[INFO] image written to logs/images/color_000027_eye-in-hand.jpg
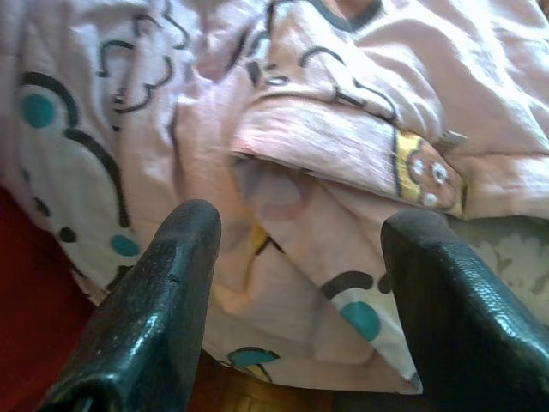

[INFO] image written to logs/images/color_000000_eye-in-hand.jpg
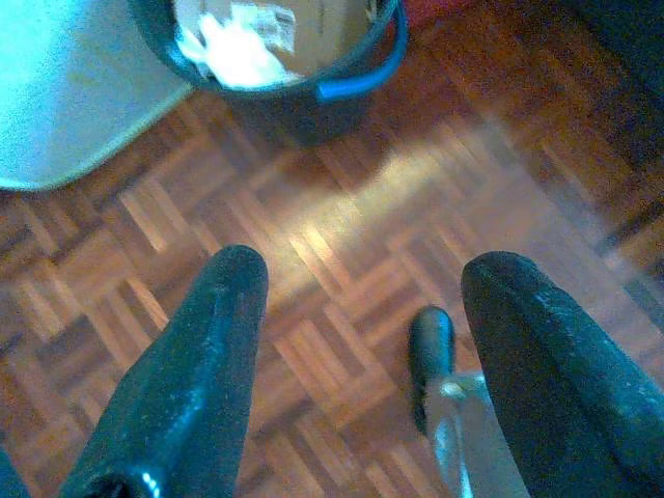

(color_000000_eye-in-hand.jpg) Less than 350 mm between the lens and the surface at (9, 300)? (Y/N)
N
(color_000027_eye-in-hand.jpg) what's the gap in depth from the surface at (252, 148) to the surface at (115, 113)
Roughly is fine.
about 92 mm
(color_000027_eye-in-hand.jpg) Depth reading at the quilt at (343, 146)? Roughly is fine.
about 200 mm
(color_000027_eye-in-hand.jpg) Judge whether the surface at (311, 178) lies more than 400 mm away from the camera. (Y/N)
N
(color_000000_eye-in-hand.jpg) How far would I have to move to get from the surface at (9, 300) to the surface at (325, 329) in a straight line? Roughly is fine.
about 571 mm
